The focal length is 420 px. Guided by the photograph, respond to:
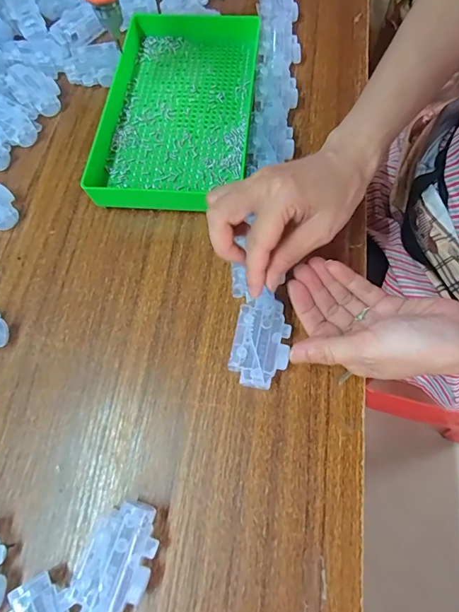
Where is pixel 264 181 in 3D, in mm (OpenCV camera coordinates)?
(24, -86, 285)

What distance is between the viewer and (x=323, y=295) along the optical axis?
1.083 feet

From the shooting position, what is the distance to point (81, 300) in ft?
1.261

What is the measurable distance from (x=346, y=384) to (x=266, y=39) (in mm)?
377

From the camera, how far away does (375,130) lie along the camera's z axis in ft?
1.012

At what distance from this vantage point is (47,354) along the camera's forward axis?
368 mm

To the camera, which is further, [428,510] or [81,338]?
[428,510]

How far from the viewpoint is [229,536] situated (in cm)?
31.4

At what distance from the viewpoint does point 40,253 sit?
0.403 m

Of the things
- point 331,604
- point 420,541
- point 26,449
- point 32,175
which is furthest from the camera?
point 420,541

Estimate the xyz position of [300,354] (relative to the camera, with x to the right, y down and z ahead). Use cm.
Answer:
(5.3, 3.5, 31.1)

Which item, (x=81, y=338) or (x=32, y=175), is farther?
(x=32, y=175)

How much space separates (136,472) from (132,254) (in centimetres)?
18.4

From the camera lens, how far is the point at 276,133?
406 mm

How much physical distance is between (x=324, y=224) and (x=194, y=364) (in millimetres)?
155

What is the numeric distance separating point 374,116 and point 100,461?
33.7 cm

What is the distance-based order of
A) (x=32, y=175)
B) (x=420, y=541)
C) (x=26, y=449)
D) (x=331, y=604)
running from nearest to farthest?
(x=331, y=604) < (x=26, y=449) < (x=32, y=175) < (x=420, y=541)

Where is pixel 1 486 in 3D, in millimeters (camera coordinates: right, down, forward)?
(-166, 131, 340)

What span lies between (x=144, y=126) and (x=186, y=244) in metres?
0.140

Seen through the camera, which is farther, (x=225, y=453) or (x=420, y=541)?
(x=420, y=541)

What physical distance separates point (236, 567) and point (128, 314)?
207 millimetres

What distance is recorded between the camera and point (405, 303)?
31.3 centimetres

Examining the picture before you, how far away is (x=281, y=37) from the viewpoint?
44.8 cm
